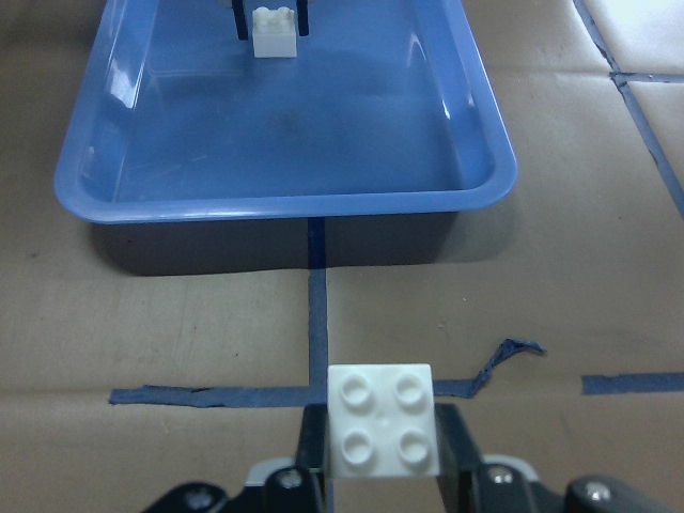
Say how far the spot at (95, 131) is from the spot at (12, 375). In mm, please.
=> 145 millimetres
How far is the spot at (409, 129) from the spot at (326, 224)? In mm, please.
=> 100 millimetres
what depth is the spot at (355, 419) at
In mm, please.
=> 146 millimetres
